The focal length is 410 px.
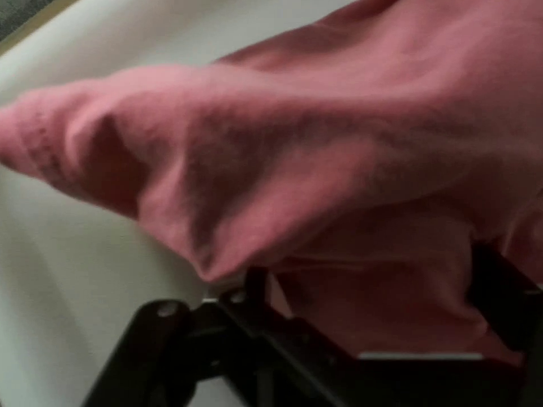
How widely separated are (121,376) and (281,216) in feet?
0.182

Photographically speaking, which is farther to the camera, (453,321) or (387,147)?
(453,321)

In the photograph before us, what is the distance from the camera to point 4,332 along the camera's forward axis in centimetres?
12.7

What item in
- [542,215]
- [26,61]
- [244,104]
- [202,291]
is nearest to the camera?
[244,104]

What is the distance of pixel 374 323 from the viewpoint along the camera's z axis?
0.148m

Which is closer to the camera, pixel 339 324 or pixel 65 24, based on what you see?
pixel 339 324

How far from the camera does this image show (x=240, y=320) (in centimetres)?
10.8

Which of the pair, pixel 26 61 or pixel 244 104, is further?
pixel 26 61

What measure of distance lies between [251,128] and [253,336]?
0.053m

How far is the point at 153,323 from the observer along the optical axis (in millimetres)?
106

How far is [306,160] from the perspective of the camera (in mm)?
114

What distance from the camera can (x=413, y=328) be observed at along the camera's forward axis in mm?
148

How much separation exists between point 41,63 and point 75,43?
0.021m

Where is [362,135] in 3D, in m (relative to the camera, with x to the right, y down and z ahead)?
(0.025, -0.018, 0.111)

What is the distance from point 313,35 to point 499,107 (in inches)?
3.22

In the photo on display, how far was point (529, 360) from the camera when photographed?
83mm

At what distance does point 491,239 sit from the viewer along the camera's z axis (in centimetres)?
15.2

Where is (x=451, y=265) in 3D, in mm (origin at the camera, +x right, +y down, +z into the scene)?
(63, 22, 143)

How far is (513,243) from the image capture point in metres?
0.165

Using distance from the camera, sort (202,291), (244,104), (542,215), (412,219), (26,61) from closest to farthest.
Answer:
(244,104), (412,219), (542,215), (202,291), (26,61)

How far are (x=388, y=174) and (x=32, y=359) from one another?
11.9 cm

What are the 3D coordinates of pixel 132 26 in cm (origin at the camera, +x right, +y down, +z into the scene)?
(-7.5, -9.5, 22.8)

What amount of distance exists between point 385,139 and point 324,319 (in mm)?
71
